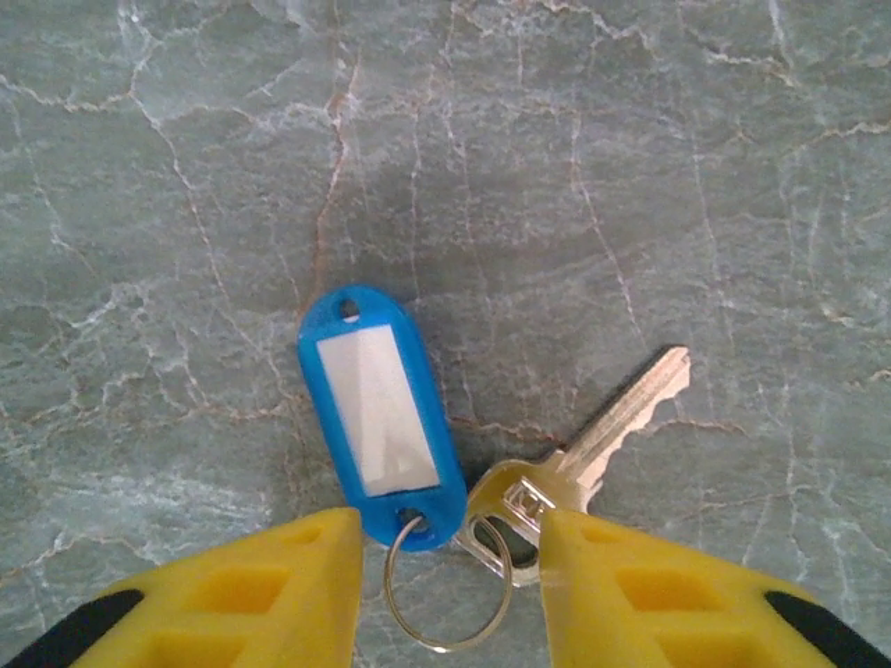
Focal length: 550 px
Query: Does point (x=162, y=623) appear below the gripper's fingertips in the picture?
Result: Yes.
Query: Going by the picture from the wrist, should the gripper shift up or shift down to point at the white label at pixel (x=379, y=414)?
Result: Camera frame says up.
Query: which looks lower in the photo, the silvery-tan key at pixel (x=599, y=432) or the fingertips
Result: The fingertips are lower in the photo.
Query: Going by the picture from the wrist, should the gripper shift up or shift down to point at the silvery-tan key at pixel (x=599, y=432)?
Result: Camera frame says up.
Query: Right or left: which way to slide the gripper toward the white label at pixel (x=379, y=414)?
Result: Confirmed: left.
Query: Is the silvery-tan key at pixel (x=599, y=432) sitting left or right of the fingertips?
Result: Should be right.
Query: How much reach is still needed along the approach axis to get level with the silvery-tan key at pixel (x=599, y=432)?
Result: Something like 1.2 cm.
